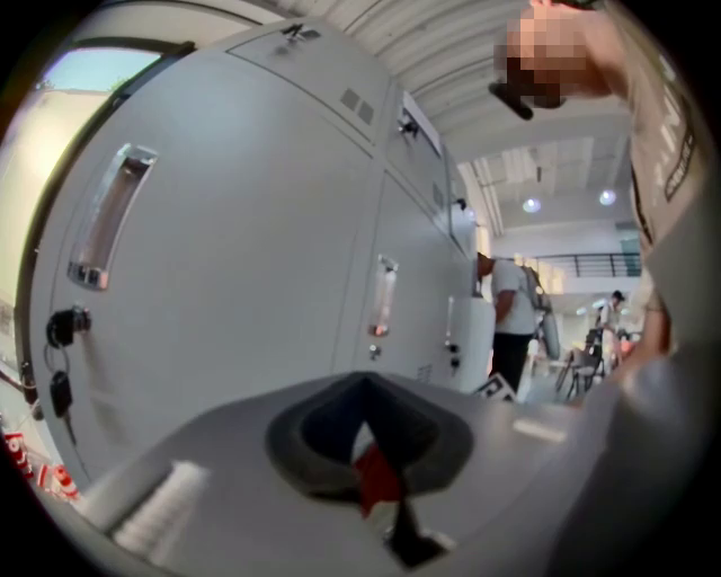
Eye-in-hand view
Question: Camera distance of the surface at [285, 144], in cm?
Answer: ~13.4 cm.

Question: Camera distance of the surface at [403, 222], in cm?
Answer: ~27.4 cm.

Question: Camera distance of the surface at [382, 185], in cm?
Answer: ~23.8 cm.

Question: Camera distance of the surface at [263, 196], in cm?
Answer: ~12.5 cm.

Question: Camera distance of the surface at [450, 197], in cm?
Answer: ~47.2 cm.

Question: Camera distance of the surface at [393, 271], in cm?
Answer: ~25.1 cm.

